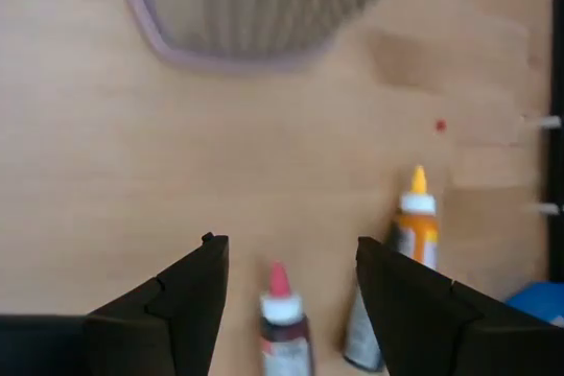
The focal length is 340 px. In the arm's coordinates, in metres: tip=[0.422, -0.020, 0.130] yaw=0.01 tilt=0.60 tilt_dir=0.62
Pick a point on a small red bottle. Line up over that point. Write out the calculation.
Small red bottle: at (285, 330)
Where the gripper would land: (178, 217)
Gap right in the image ≈ 0.064 m
Gap up in the image ≈ -0.080 m
Image right, in the arm's axes = (cos(yaw), sin(yaw)) = (cos(0.01), sin(0.01)) = (1.000, 0.010)
Image up, in the arm's axes = (-sin(yaw), cos(yaw)) = (-0.010, 1.000)
Move = gap right × image right + gap up × image up = 0.064 × (1.000, 0.010) + (-0.080) × (-0.010, 1.000) = (0.065, -0.079) m
Target = tip + move = (0.422, -0.020) + (0.065, -0.079) = (0.487, -0.099) m
Distance to move = √(0.065² + (-0.079)²) = 0.102 m
Already lined up (within 0.02 m)? 0.102 ≥ 0.02, so no
